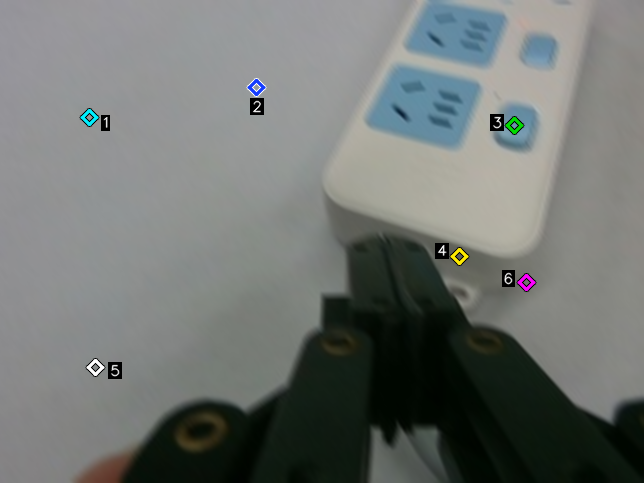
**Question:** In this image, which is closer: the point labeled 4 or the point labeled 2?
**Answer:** the point labeled 4

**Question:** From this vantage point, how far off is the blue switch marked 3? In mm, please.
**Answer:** 145 mm

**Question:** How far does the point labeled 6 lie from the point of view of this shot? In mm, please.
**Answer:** 150 mm

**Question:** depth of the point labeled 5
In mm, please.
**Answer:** 153 mm

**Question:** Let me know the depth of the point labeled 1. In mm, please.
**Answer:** 213 mm

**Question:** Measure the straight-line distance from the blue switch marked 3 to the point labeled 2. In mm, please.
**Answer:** 122 mm

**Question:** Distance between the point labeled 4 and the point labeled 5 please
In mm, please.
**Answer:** 128 mm

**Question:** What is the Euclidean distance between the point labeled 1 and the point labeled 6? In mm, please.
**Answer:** 206 mm

